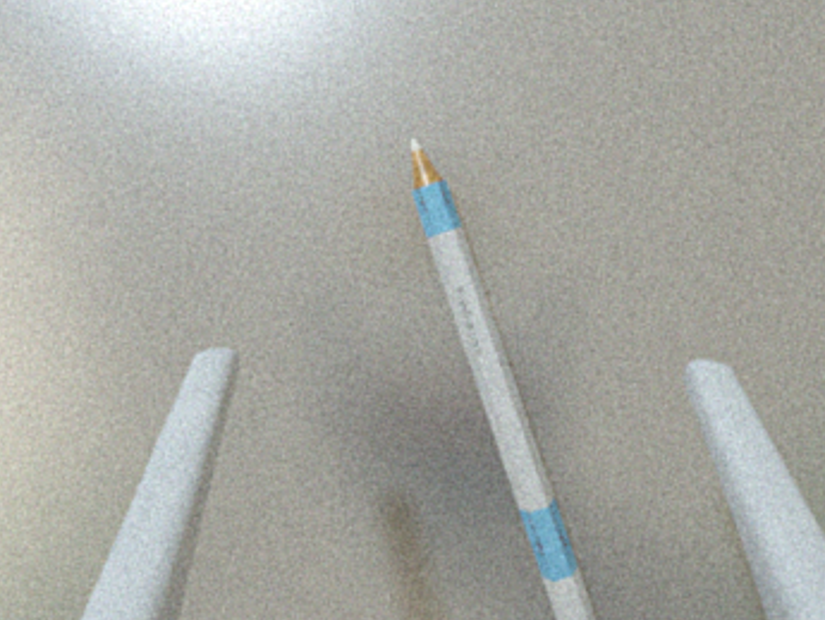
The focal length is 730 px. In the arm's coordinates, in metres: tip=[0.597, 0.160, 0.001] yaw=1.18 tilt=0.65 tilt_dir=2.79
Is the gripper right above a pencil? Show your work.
Pencil: at (503, 403)
Going straight down, the gripper lands at: (448, 316)
Gap right in the image ≈ 0.015 m
Gap up in the image ≈ -0.020 m
Image right, in the arm's axes = (cos(yaw), sin(yaw)) = (cos(1.18), sin(1.18)) = (0.381, 0.925)
Image up, in the arm's axes = (-sin(yaw), cos(yaw)) = (-0.925, 0.381)
Move = gap right · image right + gap up · image up = 0.015 · (0.381, 0.925) + (-0.020) · (-0.925, 0.381) = (0.024, 0.006) m
Target = tip + move = (0.597, 0.160) + (0.024, 0.006) = (0.621, 0.166) m
Length of the move = √(0.024² + 0.006²) = 0.025 m
Lined up (within 0.02 m)? 0.025 ≥ 0.02, so no
